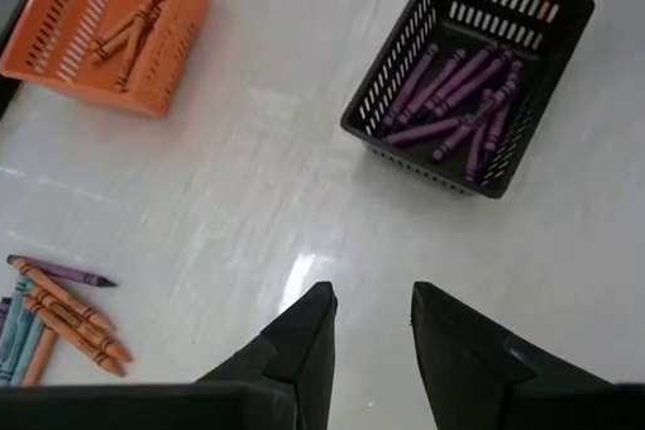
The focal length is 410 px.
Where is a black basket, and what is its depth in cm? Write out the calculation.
Location: (538, 25)
Opposite edges: (391, 32), (545, 107)
Apparent size = √((545 − 391)² + (107 − 32)²) = 171 px
True size ≈ 11.1 cm
Distance = focal length × true size ÷ apparent size = 410 × 11.1 ÷ 171 = 26.6 cm
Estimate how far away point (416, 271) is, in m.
0.292
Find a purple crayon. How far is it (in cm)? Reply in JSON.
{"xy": [57, 271], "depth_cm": 31.3}
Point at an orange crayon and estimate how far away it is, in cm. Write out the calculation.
Location: (46, 315)
Opposite edges: (24, 299), (123, 375)
Apparent size = √((123 − 24)² + (375 − 299)²) = 125 px
True size ≈ 9.2 cm
Distance = focal length × true size ÷ apparent size = 410 × 9.2 ÷ 125 = 30.2 cm
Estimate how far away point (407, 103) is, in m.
0.316
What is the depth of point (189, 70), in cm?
35.1
